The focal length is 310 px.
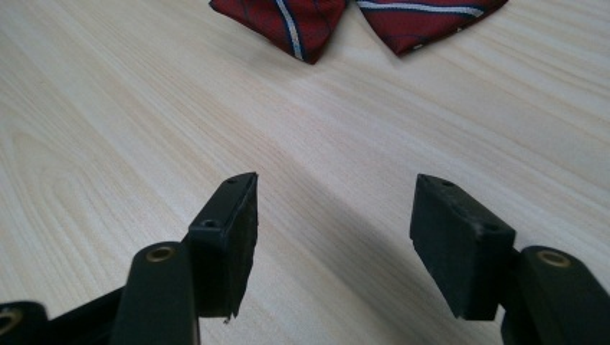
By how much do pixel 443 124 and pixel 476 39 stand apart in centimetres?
5.1

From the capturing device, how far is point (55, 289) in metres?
0.151

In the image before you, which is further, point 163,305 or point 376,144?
point 376,144

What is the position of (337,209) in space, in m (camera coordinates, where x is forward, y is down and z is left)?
(0.140, 0.017, -0.015)

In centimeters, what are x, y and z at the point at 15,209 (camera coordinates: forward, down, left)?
(17.2, 2.1, 16.0)

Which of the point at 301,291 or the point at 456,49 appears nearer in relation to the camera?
the point at 301,291

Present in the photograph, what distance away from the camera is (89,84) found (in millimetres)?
195

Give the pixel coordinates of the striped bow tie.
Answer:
(302, 22)

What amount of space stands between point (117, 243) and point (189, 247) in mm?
110

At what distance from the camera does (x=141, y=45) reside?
7.80 inches

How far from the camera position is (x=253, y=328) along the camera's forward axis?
0.423 ft

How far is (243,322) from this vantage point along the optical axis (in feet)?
0.428

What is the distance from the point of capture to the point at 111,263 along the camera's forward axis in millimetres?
150

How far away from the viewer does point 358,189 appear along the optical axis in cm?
14.1

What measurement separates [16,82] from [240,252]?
9.16 inches

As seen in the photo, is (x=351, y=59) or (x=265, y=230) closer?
(x=265, y=230)

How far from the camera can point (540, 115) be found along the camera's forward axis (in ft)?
0.449

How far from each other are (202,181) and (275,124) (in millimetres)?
47
